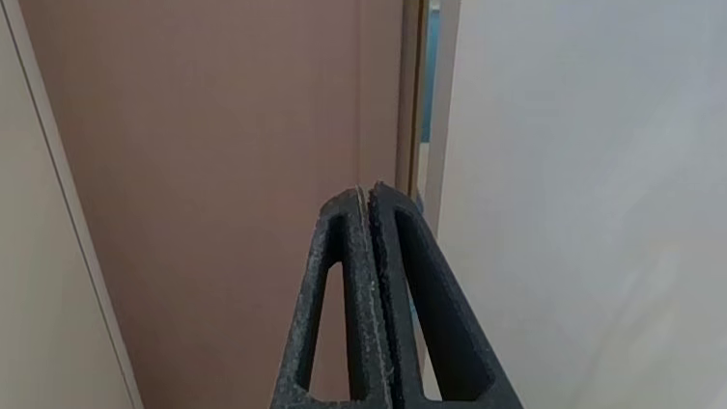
more distant: the spot at pixel <672, 60> or the spot at pixel <121, 131>:
The spot at pixel <121, 131>.
the spot at pixel <169, 356> distance from viewpoint:
29.7in.
camera depth of the spot at pixel <536, 110>:
20.0in.
distance camera to the spot at pixel <365, 1>:
21.0in.
depth reading for the spot at pixel <364, 87>:
22.5in.
distance from the spot at pixel <364, 87> to the spot at pixel <672, 60>:
9.5in.
